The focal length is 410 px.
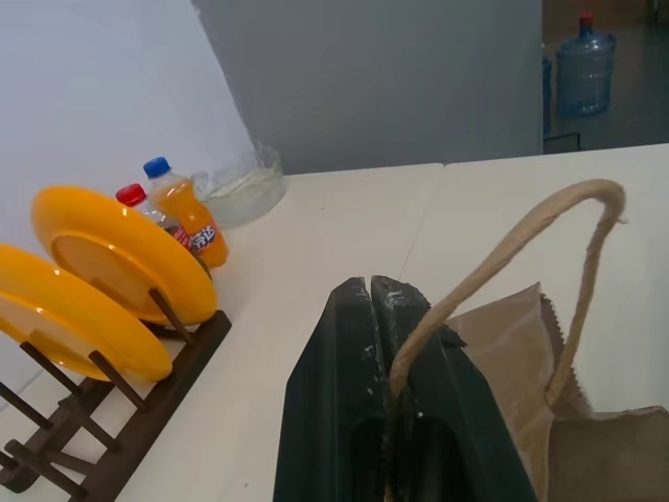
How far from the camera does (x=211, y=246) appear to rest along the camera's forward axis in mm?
511

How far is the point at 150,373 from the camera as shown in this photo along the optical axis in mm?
348

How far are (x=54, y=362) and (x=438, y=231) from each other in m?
0.404

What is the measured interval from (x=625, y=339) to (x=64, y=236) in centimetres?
43.8

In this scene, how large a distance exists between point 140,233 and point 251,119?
0.495 metres

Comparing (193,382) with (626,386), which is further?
(193,382)

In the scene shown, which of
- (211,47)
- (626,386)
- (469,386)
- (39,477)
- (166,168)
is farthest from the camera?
(211,47)

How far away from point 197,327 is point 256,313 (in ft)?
0.203

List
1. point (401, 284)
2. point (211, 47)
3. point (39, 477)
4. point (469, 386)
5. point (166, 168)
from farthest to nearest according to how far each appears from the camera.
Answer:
point (211, 47), point (166, 168), point (39, 477), point (401, 284), point (469, 386)

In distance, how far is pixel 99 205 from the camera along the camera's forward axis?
1.021 ft

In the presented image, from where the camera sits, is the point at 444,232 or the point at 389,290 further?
the point at 444,232

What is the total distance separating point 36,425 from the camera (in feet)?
1.291

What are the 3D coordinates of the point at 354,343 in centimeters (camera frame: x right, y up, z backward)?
(0.3, -1.5, -6.6)

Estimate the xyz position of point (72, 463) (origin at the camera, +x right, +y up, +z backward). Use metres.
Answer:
(-0.223, -0.180, -0.346)

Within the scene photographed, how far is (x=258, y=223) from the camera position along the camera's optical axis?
0.605 m

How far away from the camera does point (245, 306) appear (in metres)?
0.452

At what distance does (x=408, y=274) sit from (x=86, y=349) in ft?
0.955

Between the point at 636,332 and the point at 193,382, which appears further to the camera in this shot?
the point at 193,382

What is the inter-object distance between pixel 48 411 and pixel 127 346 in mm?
184

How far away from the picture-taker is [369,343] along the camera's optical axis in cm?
6.6

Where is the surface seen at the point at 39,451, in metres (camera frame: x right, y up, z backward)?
(-0.258, -0.174, -0.355)

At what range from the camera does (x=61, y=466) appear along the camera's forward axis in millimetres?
354

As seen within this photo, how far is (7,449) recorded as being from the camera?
0.877ft
